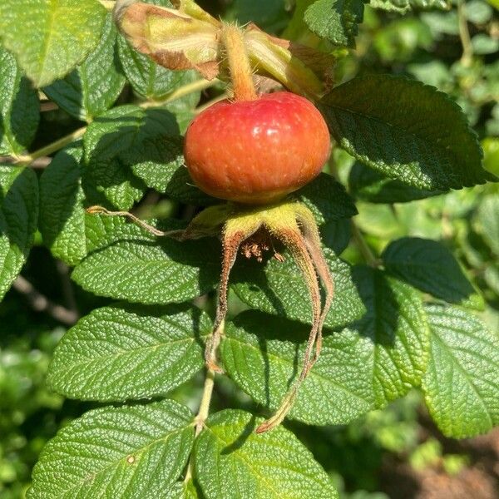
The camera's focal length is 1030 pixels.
Sanity check: how long is the dark green leaf at 406,134 really?
A. 3.2 centimeters
B. 5.3 centimeters
C. 8.6 centimeters
A
Longest visible extent of the ripening fruit?
A. 4.2 centimeters
B. 2.4 centimeters
B
What's the dark green leaf at 406,134's width?
A. 1.7 centimeters
B. 3.1 centimeters
A
How far is the dark green leaf at 406,134 away from the ripening fruit at 257,148?
A. 3.1 centimeters
B. 5.7 centimeters
A
